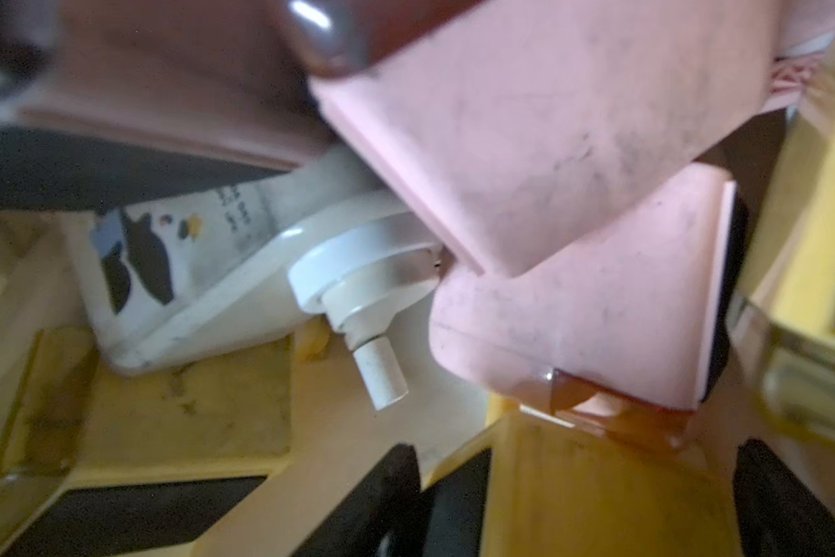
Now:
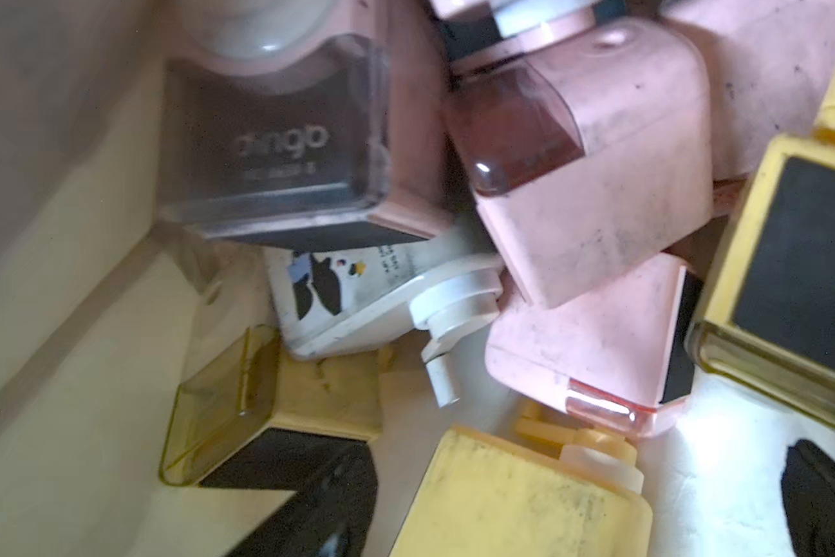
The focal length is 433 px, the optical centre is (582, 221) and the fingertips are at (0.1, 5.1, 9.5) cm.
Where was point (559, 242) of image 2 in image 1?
[512, 164]
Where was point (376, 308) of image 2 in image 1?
[228, 288]
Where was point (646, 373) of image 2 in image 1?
[678, 357]
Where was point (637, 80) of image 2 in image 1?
out of view
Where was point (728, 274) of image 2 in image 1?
[827, 213]
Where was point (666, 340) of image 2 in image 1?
[707, 302]
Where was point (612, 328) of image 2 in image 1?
[618, 289]
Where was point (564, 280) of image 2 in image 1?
[531, 230]
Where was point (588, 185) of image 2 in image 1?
[557, 41]
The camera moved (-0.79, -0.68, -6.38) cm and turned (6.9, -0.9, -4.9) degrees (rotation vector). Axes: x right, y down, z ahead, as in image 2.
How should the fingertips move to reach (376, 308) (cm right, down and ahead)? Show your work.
In image 1: (228, 288)
Lens distortion: small
Without the rotation = (228, 288) rotated by (-6.9, 0.9, 4.9) degrees = (225, 310)
Disparity in x = 225 - 376 = -151 px
Pixels from centre = 225 - 582 = -357 px
Depth = (focal length * move right - pixels from centre * move ahead) / disparity = (433 * (-0.79) - (-357) * (-6.38)) / (-151) = (-342.07 - 2277.66) / (-151) = -2619.73 / (-151) = 17.3 cm
Right of the camera: about -8.3 cm
Down from the camera: about 3.2 cm
Offset = (right, down, depth) - fingertips = (-8.3, 3.2, 17.3) - (0.1, 5.1, 9.5) = (-8.4, -1.9, 7.8) cm
Is that point where the fingertips would close? no
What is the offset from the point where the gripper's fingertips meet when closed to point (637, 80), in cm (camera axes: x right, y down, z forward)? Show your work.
In image 1: out of view, so can't triangulate
Depth by eye: about 13.1 cm
Right of the camera: about 1.7 cm
Down from the camera: about -4.0 cm
Offset = (right, down, depth) - fingertips = (1.7, -4.0, 13.1) - (0.1, 5.1, 9.5) = (1.6, -9.1, 3.6) cm
Is that point where the fingertips would close? no
